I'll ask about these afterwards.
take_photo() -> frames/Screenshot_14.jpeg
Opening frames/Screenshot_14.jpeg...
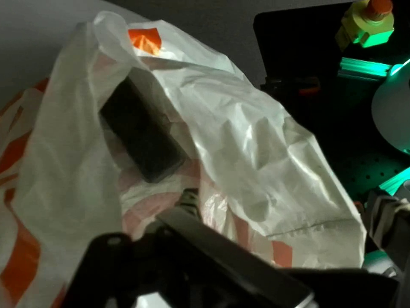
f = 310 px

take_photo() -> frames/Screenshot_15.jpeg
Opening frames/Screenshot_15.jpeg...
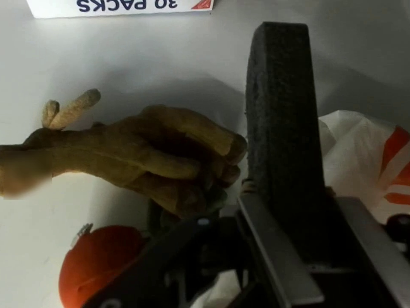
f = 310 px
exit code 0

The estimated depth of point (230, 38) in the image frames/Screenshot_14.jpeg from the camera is 148.1 cm.
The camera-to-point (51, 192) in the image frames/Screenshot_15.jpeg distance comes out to 32.4 cm.
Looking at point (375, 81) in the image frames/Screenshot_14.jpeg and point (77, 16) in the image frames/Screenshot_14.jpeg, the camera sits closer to point (77, 16) in the image frames/Screenshot_14.jpeg.
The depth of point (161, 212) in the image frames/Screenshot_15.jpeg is 30.2 cm.
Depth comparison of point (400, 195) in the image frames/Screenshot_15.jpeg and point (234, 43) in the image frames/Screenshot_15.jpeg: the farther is point (234, 43) in the image frames/Screenshot_15.jpeg.
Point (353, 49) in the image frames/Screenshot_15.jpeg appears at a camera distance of 51.6 cm.
